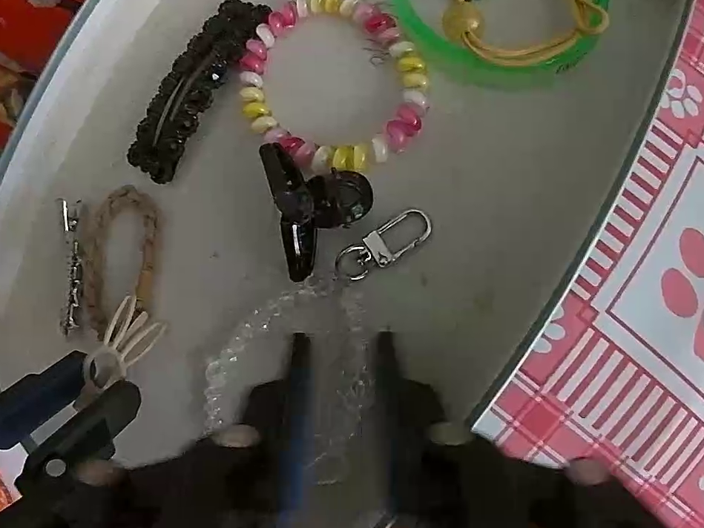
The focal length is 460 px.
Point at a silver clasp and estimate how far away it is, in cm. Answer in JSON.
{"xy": [364, 253], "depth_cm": 13.9}
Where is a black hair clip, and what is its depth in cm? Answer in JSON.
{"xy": [183, 96], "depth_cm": 16.1}
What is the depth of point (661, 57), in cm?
11.4
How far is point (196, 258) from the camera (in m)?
0.159
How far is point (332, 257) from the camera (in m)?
0.143
